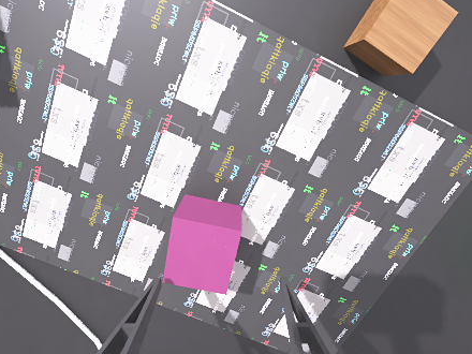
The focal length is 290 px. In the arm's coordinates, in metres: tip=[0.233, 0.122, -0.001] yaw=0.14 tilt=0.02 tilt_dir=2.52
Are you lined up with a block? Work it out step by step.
Block: pixel (203, 244)
Going straight down, the gripper lands at: (221, 274)
Error right in the picture ≈ -0.008 m
Error up in the picture ≈ 0.016 m
Picture right, in the arm's axes = (cos(yaw), sin(yaw)) = (cos(0.14), sin(0.14)) = (0.990, 0.140)
Picture up, in the arm's axes = (-sin(yaw), cos(yaw)) = (-0.140, 0.990)
Move = error right × picture right + error up × picture up = -0.008 × (0.990, 0.140) + 0.016 × (-0.140, 0.990) = (-0.010, 0.015) m
Goal = tip + move = (0.233, 0.122) + (-0.010, 0.015) = (0.223, 0.137) m
Length of the move = √((-0.010)² + 0.015²) = 0.018 m
Lined up (within 0.02 m)? 0.018 < 0.02, so yes
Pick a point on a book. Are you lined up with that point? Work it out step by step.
Book: pixel (197, 117)
Going straight down, the gripper lands at: (221, 274)
Error right in the picture ≈ -0.011 m
Error up in the picture ≈ 0.070 m
Picture right, in the arm's axes = (cos(yaw), sin(yaw)) = (cos(0.14), sin(0.14)) = (0.990, 0.140)
Picture up, in the arm's axes = (-sin(yaw), cos(yaw)) = (-0.140, 0.990)
Move = error right × picture right + error up × picture up = -0.011 × (0.990, 0.140) + 0.070 × (-0.140, 0.990) = (-0.021, 0.068) m
Goal = tip + move = (0.233, 0.122) + (-0.021, 0.068) = (0.212, 0.190) m
Length of the move = √((-0.021)² + 0.068²) = 0.071 m
Lined up (within 0.02 m)? 0.071 ≥ 0.02, so no
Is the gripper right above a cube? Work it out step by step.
Cube: pixel (400, 28)
Going straight down, the gripper lands at: (221, 274)
Error right in the picture ≈ 0.074 m
Error up in the picture ≈ 0.105 m
Picture right, in the arm's axes = (cos(yaw), sin(yaw)) = (cos(0.14), sin(0.14)) = (0.990, 0.140)
Picture up, in the arm's axes = (-sin(yaw), cos(yaw)) = (-0.140, 0.990)
Move = error right × picture right + error up × picture up = 0.074 × (0.990, 0.140) + 0.105 × (-0.140, 0.990) = (0.059, 0.114) m
Goal = tip + move = (0.233, 0.122) + (0.059, 0.114) = (0.292, 0.236) m
Length of the move = √(0.059² + 0.114²) = 0.128 m
Lined up (within 0.02 m)? 0.128 ≥ 0.02, so no
